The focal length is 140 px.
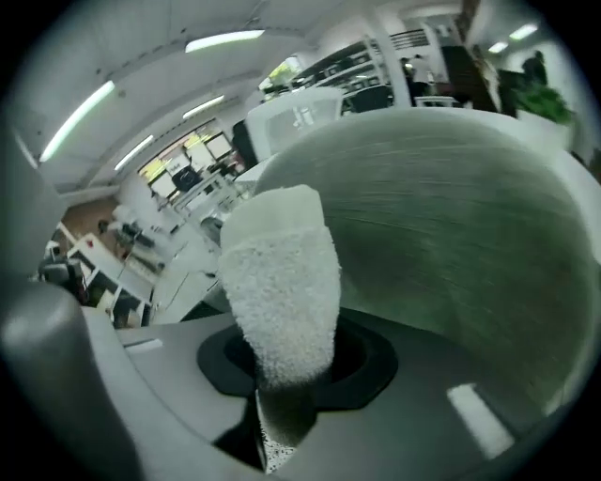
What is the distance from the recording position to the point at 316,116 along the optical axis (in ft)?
1.364

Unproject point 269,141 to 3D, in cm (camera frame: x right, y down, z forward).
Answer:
(-9.1, -26.8, 35.7)

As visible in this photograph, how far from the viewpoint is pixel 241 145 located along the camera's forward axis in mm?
1456

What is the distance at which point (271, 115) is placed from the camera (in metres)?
0.299

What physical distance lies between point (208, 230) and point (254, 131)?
163.6 centimetres

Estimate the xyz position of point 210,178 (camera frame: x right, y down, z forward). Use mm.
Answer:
(-884, -556, 1185)

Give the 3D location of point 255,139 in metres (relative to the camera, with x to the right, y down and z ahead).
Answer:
(-0.121, -0.251, 0.321)

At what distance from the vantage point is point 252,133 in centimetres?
30.4

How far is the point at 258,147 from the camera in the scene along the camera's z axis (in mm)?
345

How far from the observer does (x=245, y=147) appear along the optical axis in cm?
149.9

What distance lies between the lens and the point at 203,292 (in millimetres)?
1304

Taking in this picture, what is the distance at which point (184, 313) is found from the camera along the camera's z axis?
118.8 centimetres

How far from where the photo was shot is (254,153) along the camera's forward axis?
1.602m
